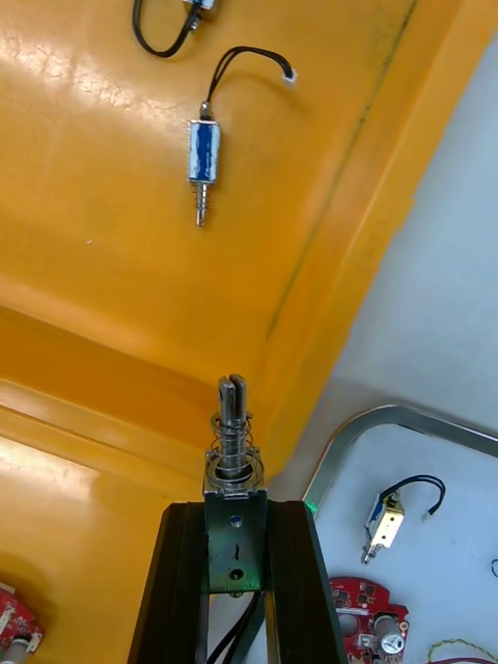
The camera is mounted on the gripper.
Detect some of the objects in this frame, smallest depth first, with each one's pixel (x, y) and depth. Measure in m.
- yellow plastic tray: [121, 319], 0.245 m
- red circuit board: [364, 600], 0.287 m

